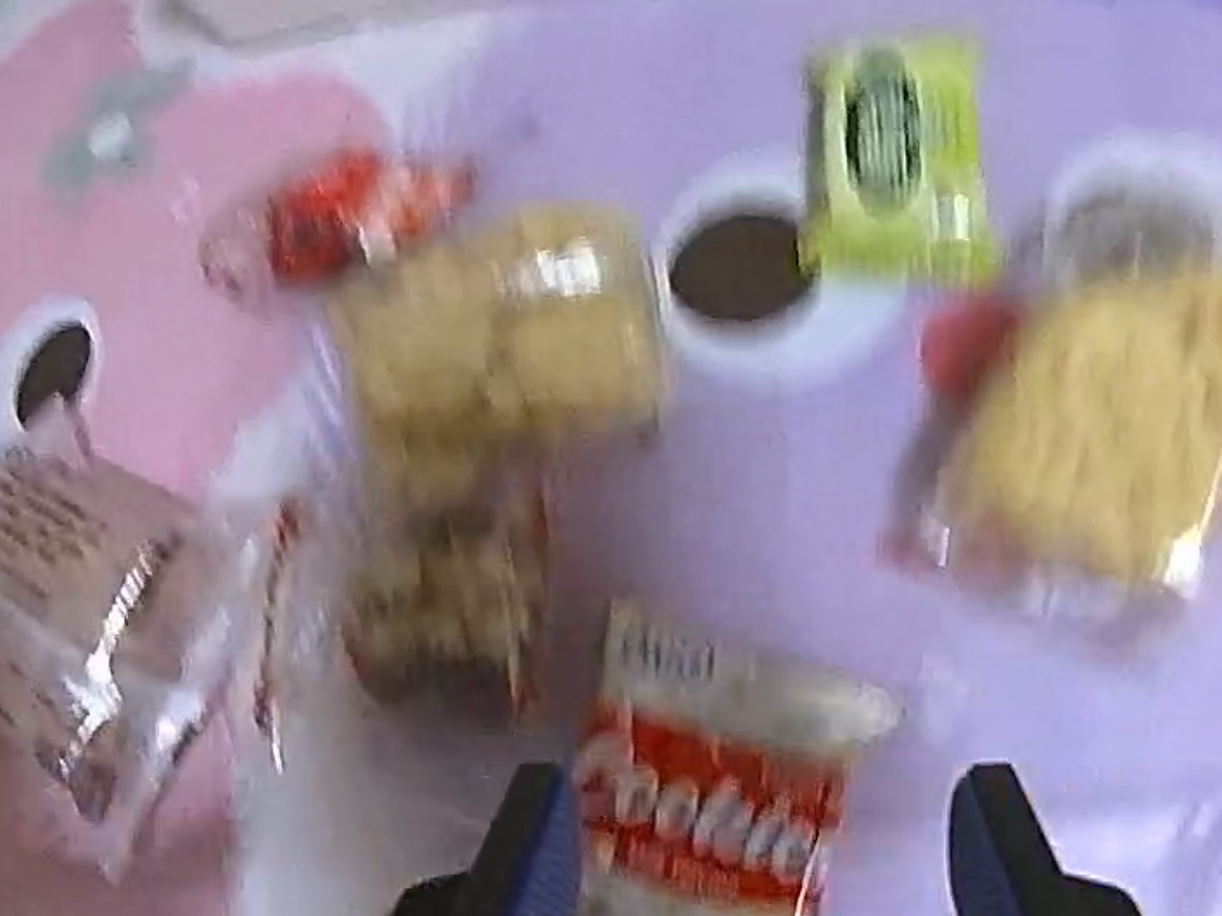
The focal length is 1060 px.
**Question:** I'm curious how wide the green packet at (897, 196) is.
**Answer:** 43 millimeters.

**Question:** what is distance of the red-labelled packet at (716, 757) to the camera
**Answer:** 218 millimeters.

**Question:** Could you estimate how far the green packet at (897, 196) is from the camera?
**Answer:** 248 millimeters.

